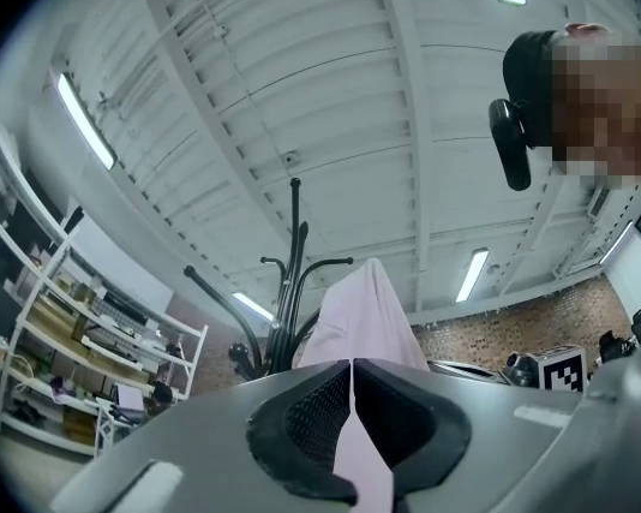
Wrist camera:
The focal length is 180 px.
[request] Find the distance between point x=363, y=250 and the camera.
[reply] Somewhere near 218.2 centimetres.
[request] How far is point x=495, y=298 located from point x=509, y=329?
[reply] Best guess: 63.8 centimetres.
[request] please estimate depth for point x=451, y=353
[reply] Looks like 221.9 centimetres.
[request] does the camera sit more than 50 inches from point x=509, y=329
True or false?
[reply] true
